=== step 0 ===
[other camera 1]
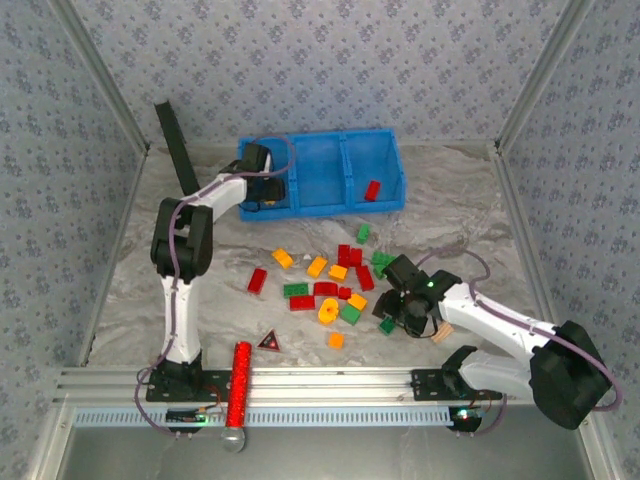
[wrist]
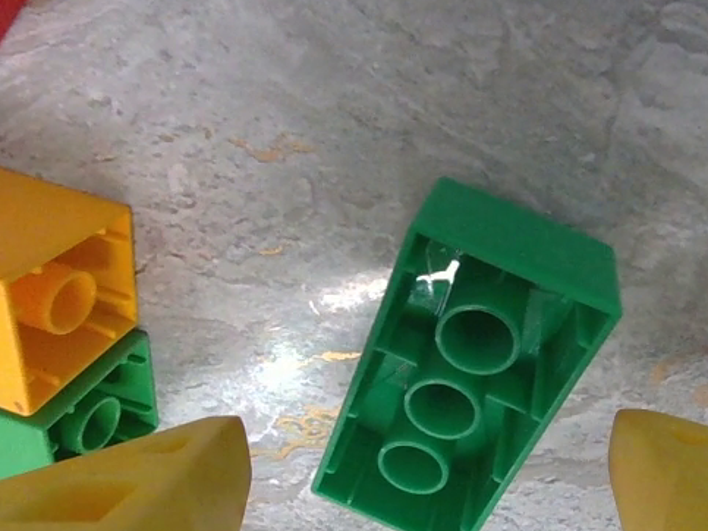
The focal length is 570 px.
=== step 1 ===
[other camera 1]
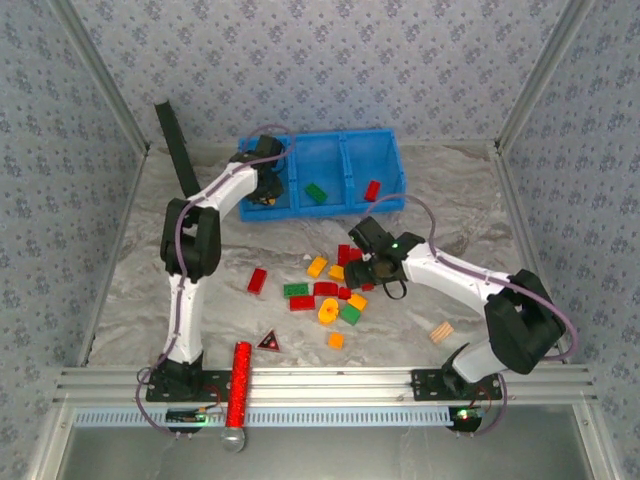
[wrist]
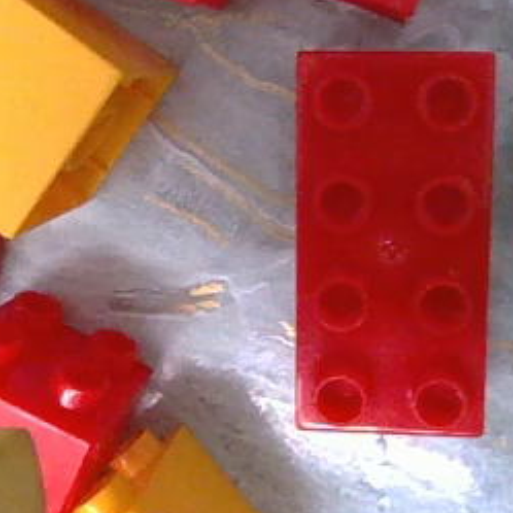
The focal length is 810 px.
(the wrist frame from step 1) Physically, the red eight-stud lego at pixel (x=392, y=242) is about 2.5 inches in length.
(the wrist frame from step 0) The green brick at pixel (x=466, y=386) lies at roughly 3.6 inches from the camera.
